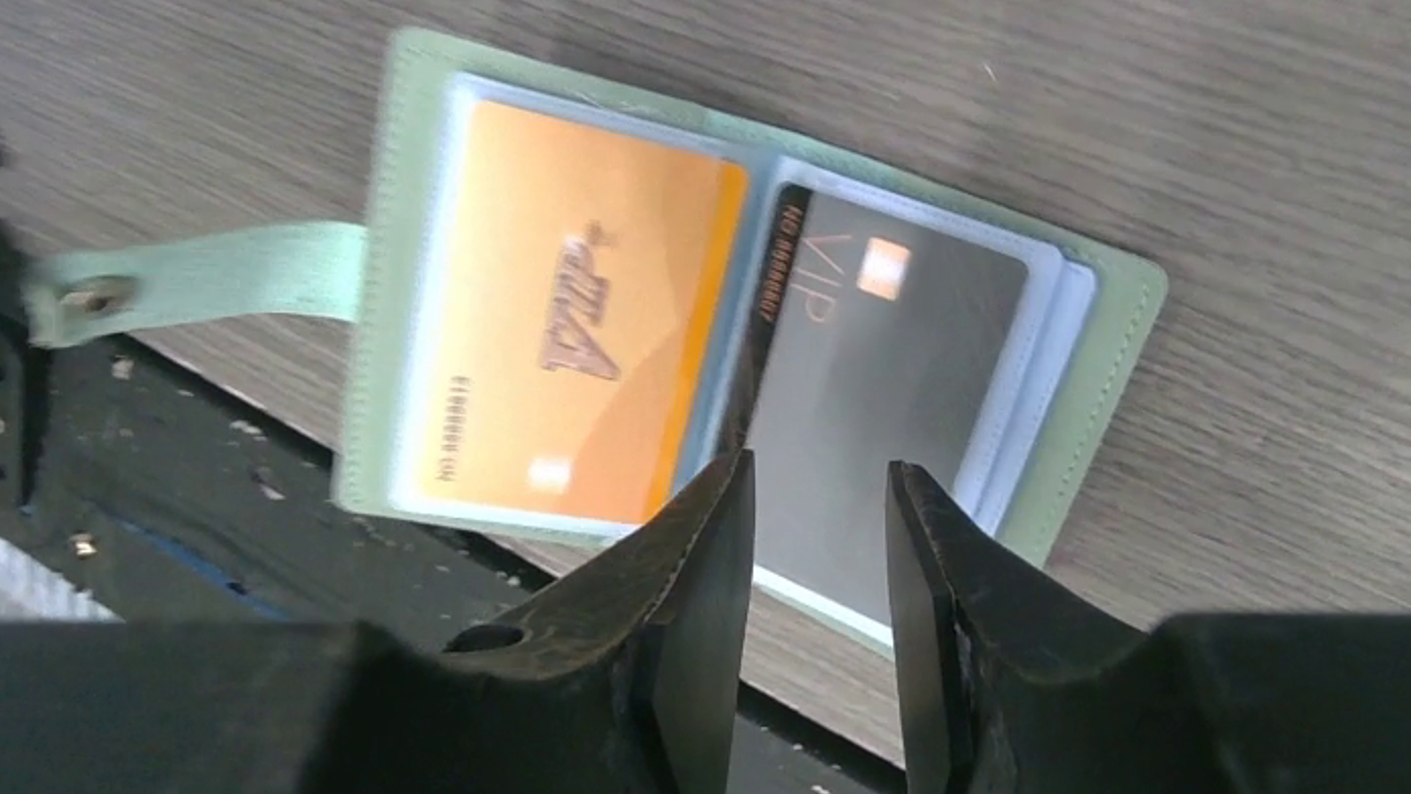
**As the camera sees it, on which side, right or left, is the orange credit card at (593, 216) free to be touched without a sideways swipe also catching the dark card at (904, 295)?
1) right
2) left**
2) left

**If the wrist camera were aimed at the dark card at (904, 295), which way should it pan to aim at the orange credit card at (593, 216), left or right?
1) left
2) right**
1) left

